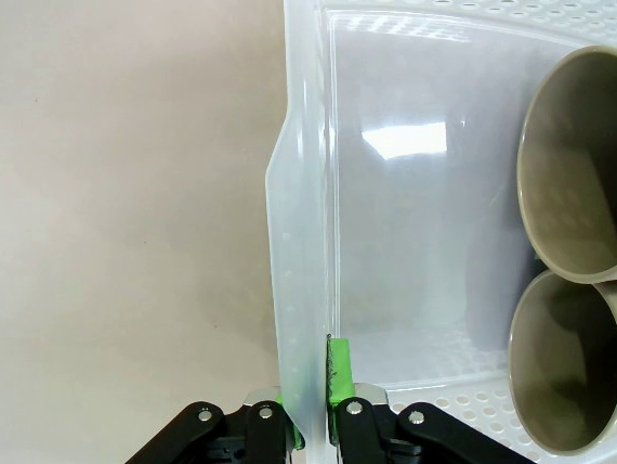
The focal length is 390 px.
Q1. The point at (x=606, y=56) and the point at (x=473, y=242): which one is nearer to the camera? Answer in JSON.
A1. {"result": "point at (x=606, y=56)"}

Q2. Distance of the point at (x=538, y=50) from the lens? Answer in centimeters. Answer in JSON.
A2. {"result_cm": 14.0}

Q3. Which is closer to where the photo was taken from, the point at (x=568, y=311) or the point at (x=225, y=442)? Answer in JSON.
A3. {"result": "point at (x=225, y=442)"}

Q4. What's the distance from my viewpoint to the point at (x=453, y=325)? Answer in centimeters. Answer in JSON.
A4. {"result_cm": 18.3}

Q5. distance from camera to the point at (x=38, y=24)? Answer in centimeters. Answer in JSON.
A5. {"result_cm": 13.4}

